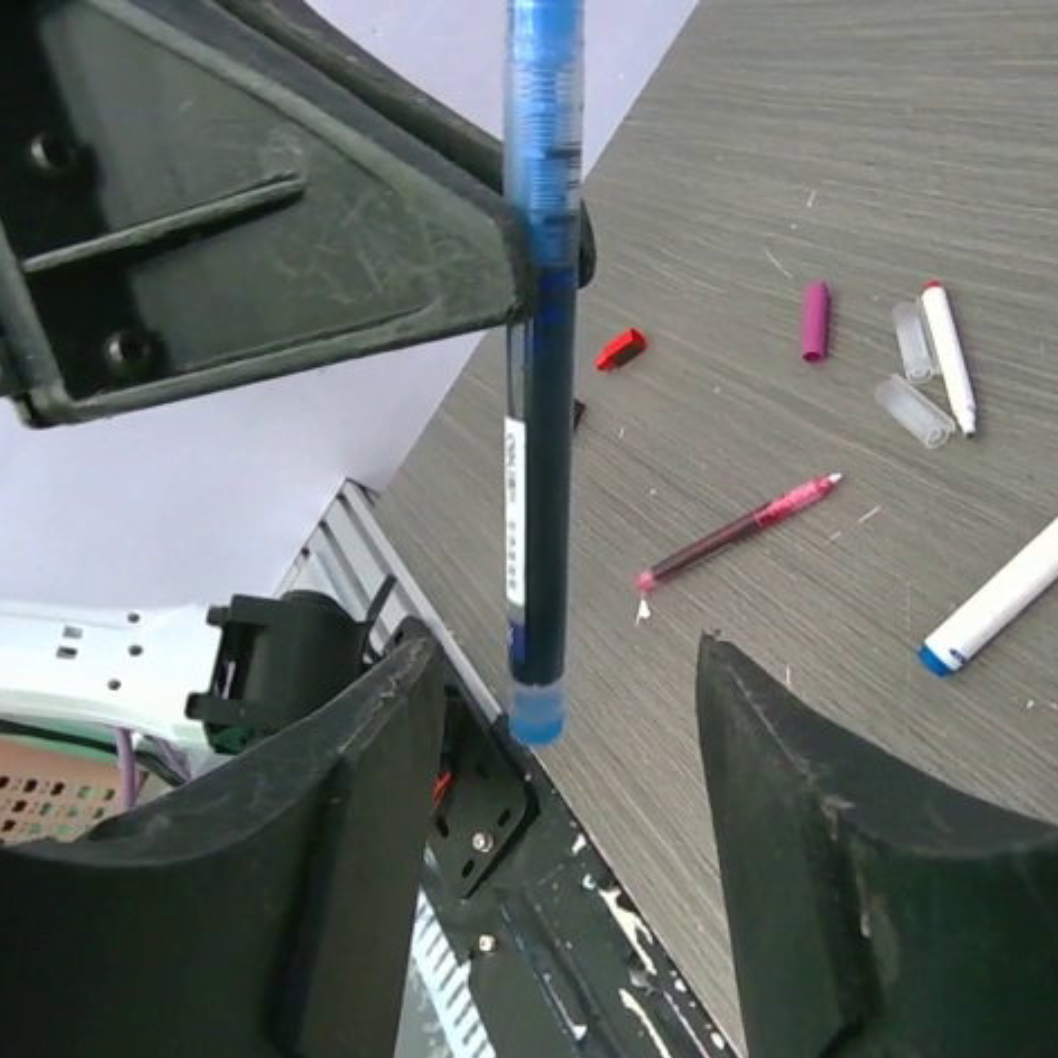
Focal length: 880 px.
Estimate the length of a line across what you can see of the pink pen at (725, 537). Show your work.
Actual span ≈ 11.9 cm
Edges: (637, 584), (842, 476)
Span in the image = √((842 - 637)² + (584 - 476)²) = 232 px
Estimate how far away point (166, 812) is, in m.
0.08
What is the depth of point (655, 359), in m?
0.53
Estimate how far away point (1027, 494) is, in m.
0.33
